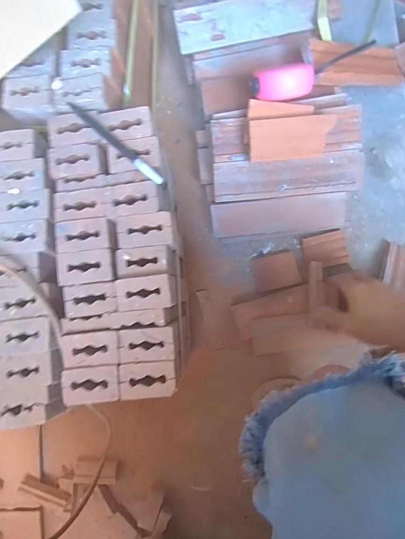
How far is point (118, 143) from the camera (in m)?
0.366
